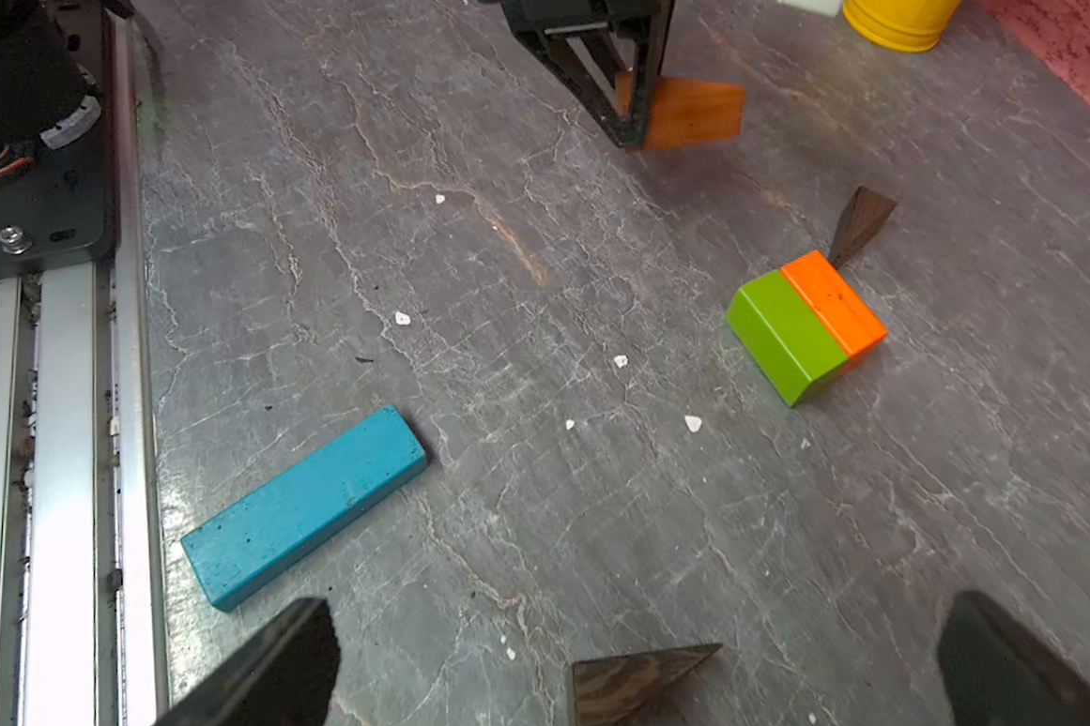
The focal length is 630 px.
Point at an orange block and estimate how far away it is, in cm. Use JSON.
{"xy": [824, 290], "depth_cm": 34.9}
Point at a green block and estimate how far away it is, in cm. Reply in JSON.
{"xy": [775, 322], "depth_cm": 33.2}
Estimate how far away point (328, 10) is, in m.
0.454
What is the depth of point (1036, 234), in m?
0.450
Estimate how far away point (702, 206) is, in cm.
41.0
